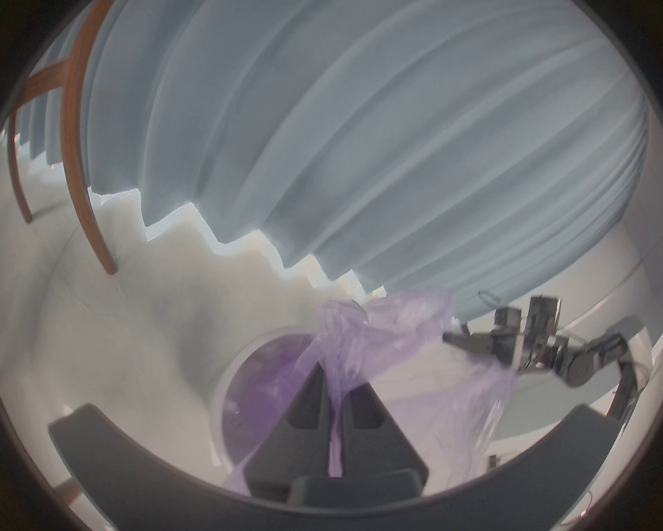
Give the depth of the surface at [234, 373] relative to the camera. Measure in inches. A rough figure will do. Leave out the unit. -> 6
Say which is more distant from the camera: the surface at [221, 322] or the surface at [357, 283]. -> surface at [357, 283]
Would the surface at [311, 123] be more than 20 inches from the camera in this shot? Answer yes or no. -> No.
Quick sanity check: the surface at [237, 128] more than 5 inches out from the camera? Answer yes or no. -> Yes.
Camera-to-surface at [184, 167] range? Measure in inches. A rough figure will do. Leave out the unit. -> 11
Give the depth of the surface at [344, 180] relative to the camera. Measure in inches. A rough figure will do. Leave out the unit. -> 14
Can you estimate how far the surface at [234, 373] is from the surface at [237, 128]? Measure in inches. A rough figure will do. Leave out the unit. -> 15
